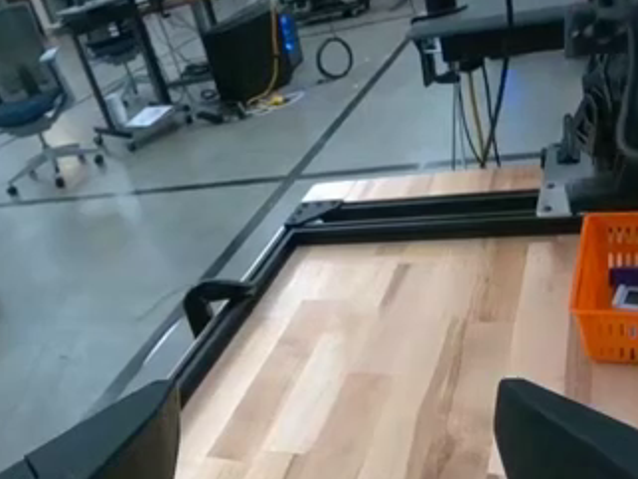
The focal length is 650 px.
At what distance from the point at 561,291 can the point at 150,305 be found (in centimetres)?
229.4

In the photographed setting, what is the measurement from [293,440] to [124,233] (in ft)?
10.284

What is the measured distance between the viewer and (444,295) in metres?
0.635

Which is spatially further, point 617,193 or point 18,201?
point 18,201

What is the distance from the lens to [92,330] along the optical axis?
2.605 m

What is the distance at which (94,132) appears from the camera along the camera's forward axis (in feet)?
16.516

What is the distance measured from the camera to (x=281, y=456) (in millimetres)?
488

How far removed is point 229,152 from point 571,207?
3710mm

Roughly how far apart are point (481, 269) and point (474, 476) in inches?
10.61

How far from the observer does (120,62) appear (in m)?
4.875

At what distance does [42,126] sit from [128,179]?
706 mm

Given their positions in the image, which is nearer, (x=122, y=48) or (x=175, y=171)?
(x=175, y=171)

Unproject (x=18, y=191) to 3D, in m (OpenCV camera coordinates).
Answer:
(-2.209, -0.350, 4.642)

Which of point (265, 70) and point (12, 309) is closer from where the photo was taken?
point (12, 309)

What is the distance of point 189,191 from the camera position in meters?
3.753

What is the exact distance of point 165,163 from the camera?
4.341 metres

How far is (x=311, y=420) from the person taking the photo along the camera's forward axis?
0.518m

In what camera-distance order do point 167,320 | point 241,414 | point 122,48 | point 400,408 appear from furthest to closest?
1. point 122,48
2. point 167,320
3. point 241,414
4. point 400,408

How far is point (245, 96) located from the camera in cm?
501.1

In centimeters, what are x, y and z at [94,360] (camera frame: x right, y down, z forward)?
(-86.5, 46.6, 240.0)

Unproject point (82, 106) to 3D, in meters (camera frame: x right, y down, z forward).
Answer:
(-2.044, -1.142, 5.534)

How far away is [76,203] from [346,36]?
313.6 centimetres

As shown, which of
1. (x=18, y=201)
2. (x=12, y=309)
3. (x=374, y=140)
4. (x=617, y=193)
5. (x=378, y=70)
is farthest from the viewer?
(x=378, y=70)
